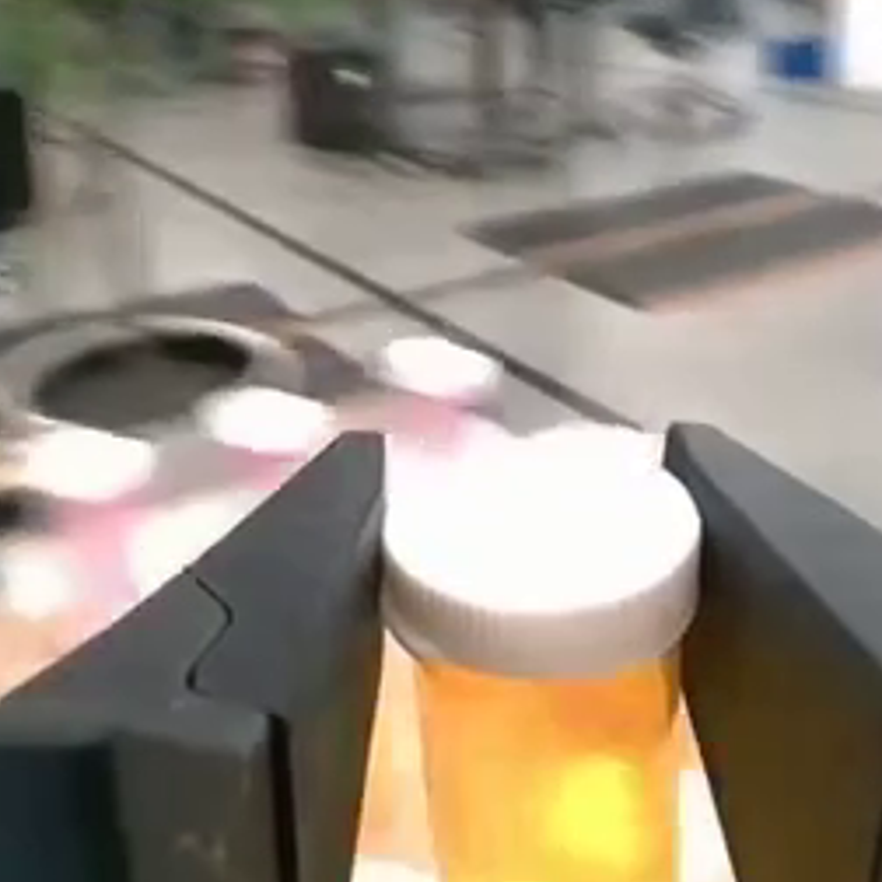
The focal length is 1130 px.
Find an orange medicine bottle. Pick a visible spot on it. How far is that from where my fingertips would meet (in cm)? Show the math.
Where the fingertips would meet: pixel (513, 478), depth ≈ 10.9 cm
Orange medicine bottle: pixel (551, 614), depth ≈ 8.6 cm
Ahead = object depth − fingertip depth = 8.6 − 10.9 = -2.3 cm
Right of the fingertips ≈ 0.1 cm
Down from the fingertips ≈ 0.6 cm
Total distance = √(ahead² + right² + down²) = √((-2.3)² + 0.1² + 0.6²) = 2.4 cm
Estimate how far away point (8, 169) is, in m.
3.738
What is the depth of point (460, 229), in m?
3.713
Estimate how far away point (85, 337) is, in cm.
58.8
